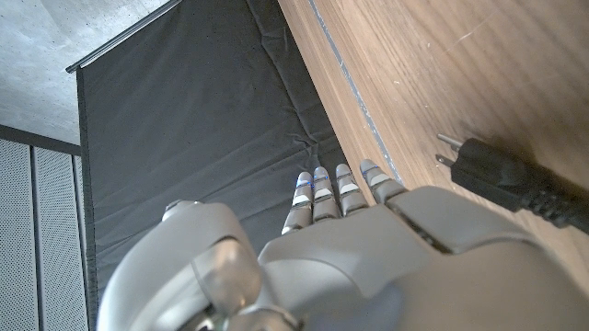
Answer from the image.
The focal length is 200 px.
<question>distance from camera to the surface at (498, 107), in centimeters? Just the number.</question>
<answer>11.5</answer>
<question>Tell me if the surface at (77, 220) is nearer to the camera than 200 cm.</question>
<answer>Yep.</answer>
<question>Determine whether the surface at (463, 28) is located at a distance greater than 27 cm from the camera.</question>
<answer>Nope.</answer>
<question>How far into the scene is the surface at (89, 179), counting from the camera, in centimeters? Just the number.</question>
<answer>71.5</answer>
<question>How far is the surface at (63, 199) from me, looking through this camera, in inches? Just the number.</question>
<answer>48.0</answer>
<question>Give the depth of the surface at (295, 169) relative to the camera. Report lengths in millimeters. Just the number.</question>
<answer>571</answer>
